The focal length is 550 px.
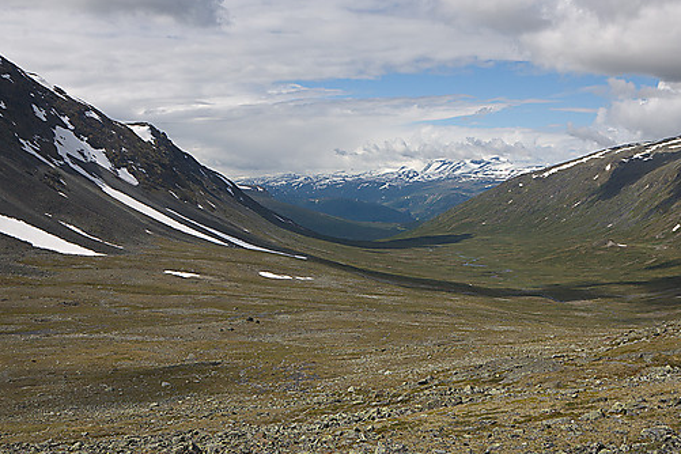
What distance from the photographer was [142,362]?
244ft

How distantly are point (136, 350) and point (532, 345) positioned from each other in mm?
56192

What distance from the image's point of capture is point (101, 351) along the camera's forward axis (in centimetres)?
8066

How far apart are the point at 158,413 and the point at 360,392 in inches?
733

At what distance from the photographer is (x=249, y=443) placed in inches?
1433

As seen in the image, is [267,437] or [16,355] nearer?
[267,437]

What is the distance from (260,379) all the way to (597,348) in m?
40.0

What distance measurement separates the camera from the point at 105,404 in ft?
189

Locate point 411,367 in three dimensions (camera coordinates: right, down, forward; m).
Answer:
(8.75, 17.12, 65.50)

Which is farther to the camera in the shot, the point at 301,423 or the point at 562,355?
the point at 562,355

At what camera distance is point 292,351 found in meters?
80.7

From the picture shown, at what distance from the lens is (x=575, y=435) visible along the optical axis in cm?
2824

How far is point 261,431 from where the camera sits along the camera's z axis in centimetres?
4057

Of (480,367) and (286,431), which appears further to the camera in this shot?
(480,367)

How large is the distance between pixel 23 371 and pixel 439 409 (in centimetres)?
5205

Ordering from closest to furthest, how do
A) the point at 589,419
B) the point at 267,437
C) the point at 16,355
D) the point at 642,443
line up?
the point at 642,443 → the point at 589,419 → the point at 267,437 → the point at 16,355

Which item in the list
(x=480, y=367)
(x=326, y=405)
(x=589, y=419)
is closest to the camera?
(x=589, y=419)

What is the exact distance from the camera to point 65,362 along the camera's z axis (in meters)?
73.3

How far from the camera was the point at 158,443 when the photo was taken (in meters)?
38.7

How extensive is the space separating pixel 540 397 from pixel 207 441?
24.8 m

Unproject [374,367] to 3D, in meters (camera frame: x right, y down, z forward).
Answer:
(4.48, 17.61, 67.88)

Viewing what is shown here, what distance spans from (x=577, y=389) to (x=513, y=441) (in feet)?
50.8

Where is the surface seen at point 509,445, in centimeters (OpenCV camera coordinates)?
(913, 1181, 2854)
